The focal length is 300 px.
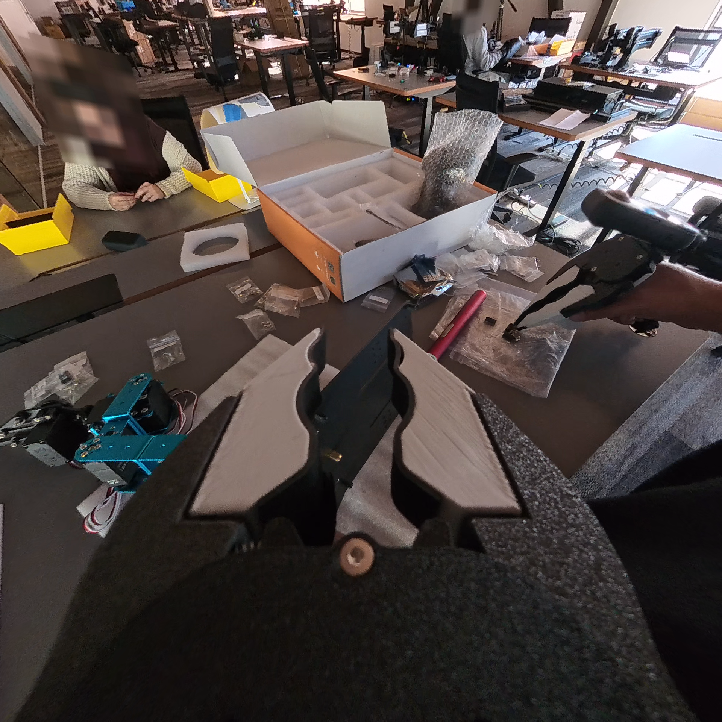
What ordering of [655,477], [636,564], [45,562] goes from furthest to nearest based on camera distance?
[655,477] > [45,562] > [636,564]

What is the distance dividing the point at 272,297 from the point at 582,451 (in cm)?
46.1

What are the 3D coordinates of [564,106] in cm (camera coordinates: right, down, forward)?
(142.7, -178.0, 212.3)

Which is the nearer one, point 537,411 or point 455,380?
point 455,380

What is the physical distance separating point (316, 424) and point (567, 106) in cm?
306.0

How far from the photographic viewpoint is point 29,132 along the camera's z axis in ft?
12.35

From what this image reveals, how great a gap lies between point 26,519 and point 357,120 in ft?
3.00

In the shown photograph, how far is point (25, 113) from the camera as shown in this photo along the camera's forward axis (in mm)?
3769

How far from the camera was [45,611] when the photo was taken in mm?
259

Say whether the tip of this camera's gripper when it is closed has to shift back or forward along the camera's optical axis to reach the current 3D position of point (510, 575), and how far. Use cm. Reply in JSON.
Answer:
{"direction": "back", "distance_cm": 10.3}

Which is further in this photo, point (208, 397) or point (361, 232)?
point (361, 232)

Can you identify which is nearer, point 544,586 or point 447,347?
point 544,586

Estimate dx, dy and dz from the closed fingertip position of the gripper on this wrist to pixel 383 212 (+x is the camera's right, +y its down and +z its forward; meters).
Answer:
(0.040, -0.249, 0.385)

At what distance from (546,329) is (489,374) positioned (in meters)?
0.13

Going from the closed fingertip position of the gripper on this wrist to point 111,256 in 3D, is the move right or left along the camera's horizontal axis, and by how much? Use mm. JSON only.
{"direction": "left", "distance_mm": 487}

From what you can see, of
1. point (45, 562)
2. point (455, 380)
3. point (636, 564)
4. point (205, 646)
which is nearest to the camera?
point (205, 646)

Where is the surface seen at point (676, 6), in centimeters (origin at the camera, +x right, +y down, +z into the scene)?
(389.8, -438.0, 374.0)

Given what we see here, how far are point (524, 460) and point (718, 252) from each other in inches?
92.44

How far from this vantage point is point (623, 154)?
1.70 m

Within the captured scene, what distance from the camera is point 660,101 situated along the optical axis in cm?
274.7

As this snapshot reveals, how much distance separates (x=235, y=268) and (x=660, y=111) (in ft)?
13.90

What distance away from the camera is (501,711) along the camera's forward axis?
0.04 metres

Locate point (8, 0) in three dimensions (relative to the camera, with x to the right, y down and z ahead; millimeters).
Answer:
(-4990, -5102, 4288)

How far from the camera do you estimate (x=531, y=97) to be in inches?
89.12

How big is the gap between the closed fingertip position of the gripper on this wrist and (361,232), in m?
0.42

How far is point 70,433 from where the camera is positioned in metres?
0.33

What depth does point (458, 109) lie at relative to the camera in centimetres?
204.6
